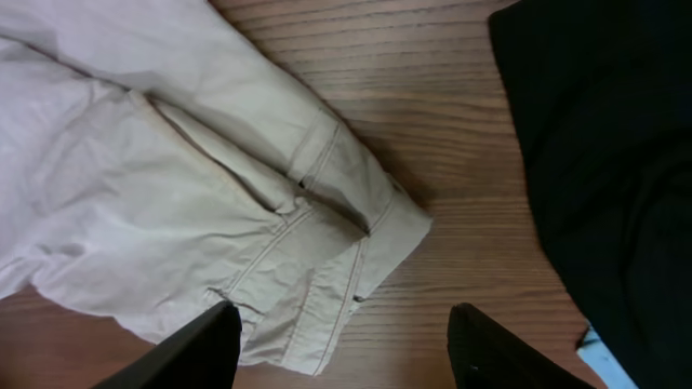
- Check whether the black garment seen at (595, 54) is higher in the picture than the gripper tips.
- Yes.
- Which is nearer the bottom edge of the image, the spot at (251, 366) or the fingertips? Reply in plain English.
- The spot at (251, 366) is nearer the bottom of the image than the fingertips.
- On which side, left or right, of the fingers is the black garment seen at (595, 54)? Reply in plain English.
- Right!
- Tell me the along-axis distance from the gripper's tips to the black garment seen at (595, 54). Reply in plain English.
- 172 mm from the fingertips.
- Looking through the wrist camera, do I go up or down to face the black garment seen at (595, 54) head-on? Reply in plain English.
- Up in the wrist-cam view.
